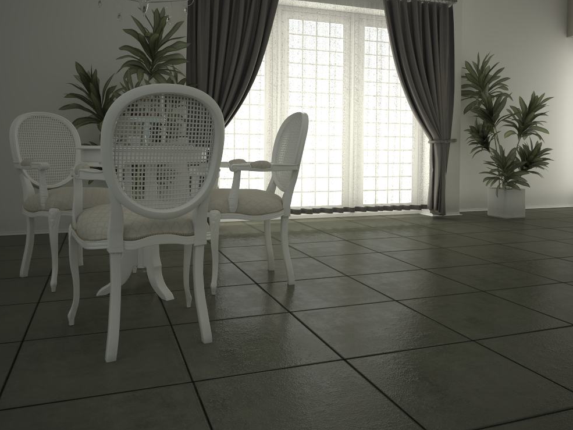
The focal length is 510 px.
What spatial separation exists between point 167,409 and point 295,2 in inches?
193

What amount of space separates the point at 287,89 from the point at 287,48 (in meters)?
0.46

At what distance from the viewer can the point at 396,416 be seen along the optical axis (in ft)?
5.38

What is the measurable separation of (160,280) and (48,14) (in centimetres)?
333

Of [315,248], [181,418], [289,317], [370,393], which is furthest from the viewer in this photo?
[315,248]

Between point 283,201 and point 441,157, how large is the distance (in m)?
3.51

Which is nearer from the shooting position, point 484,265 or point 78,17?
point 484,265

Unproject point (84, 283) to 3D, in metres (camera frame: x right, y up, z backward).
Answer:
(-1.22, -0.41, -3.18)

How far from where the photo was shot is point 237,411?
166cm

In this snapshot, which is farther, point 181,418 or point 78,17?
point 78,17

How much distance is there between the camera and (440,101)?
6016 mm

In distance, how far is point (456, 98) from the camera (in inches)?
253

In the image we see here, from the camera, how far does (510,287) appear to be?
3.13 metres

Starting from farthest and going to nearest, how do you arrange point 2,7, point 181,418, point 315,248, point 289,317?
point 2,7
point 315,248
point 289,317
point 181,418

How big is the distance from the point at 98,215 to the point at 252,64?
341 cm

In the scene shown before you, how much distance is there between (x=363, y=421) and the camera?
161 centimetres

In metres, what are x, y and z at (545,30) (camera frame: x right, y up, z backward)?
(3.73, 2.64, -7.15)

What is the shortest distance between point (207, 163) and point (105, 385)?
89 cm

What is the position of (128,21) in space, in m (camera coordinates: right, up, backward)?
(-1.58, 1.93, -5.00)

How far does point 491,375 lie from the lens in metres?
1.93

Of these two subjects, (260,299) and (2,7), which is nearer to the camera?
(260,299)

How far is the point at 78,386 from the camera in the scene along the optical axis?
72.1 inches

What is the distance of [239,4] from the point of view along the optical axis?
5095 millimetres
